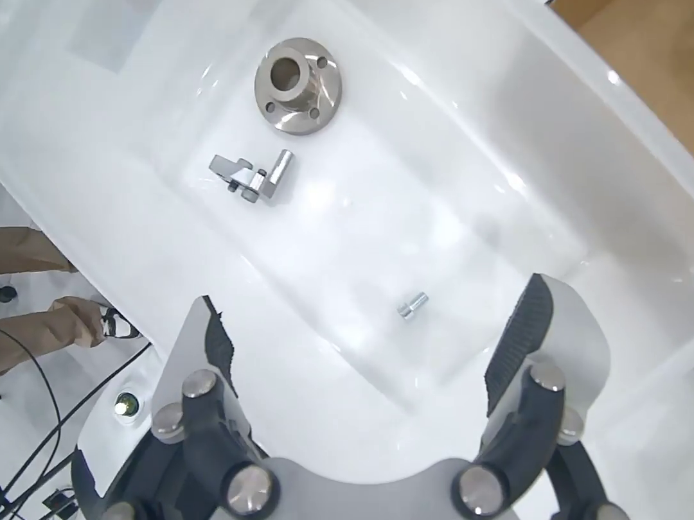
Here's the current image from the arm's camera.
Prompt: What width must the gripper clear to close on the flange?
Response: ~0.058 m

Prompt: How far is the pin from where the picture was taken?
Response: ~0.218 m

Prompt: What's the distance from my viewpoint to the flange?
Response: ~0.187 m

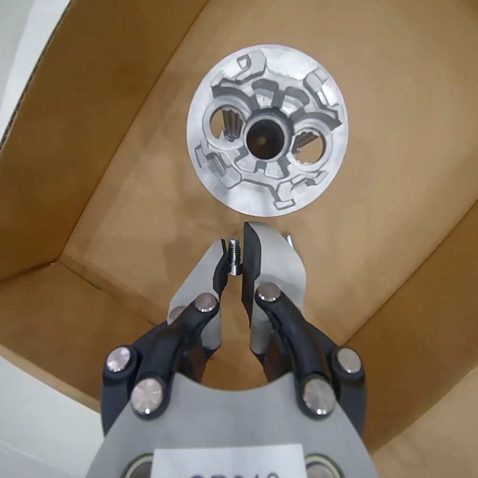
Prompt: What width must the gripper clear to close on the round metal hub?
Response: ~0.058 m

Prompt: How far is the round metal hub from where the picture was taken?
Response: ~0.079 m

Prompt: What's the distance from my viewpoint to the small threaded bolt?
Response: ~0.122 m

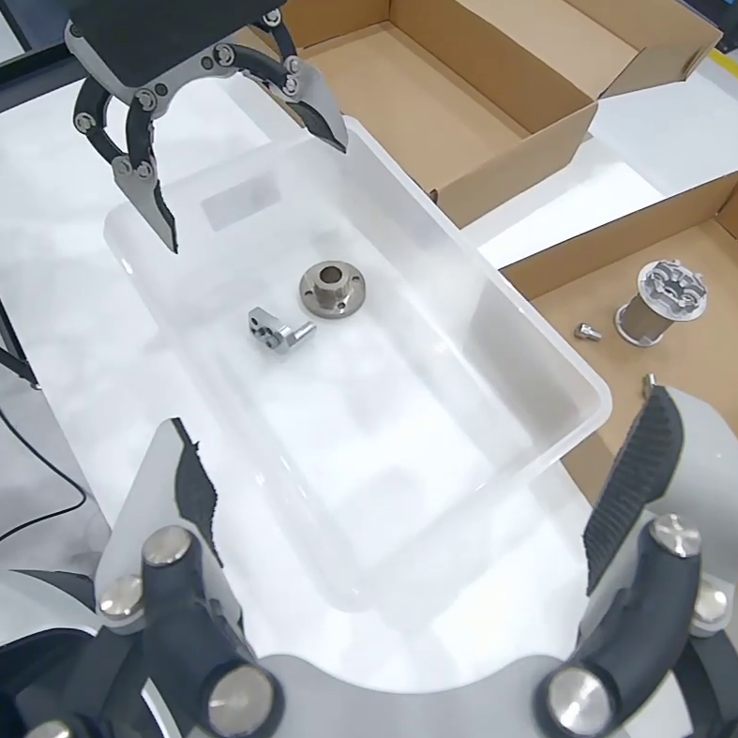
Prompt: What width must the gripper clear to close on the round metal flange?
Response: ~0.056 m

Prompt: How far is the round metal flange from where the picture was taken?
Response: ~0.367 m

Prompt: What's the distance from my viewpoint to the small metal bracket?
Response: ~0.347 m

